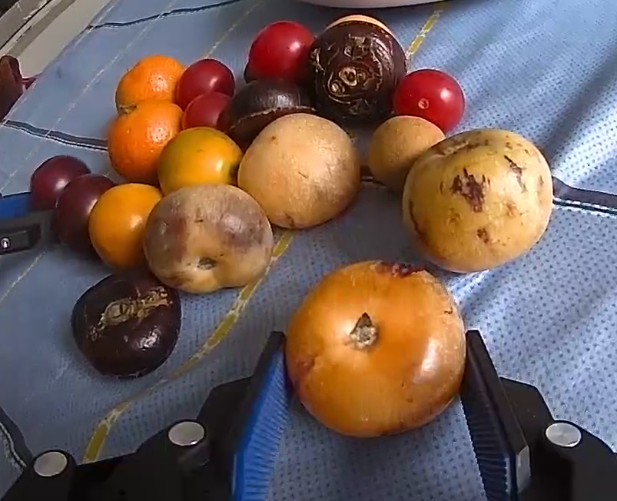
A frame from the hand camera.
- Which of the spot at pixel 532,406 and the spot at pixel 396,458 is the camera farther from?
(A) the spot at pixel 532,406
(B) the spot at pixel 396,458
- B
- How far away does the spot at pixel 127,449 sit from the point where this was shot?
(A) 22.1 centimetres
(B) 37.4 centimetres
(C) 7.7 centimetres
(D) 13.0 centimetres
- D
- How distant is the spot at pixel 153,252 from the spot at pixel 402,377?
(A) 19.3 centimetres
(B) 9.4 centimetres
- B
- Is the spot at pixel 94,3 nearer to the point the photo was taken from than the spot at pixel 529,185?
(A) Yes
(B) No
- B
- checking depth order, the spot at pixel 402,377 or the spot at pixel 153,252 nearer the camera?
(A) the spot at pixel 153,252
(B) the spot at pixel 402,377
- B
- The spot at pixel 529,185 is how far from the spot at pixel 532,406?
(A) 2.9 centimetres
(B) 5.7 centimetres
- B
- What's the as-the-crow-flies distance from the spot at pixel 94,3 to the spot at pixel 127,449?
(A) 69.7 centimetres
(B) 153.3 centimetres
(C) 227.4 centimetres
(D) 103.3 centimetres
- B
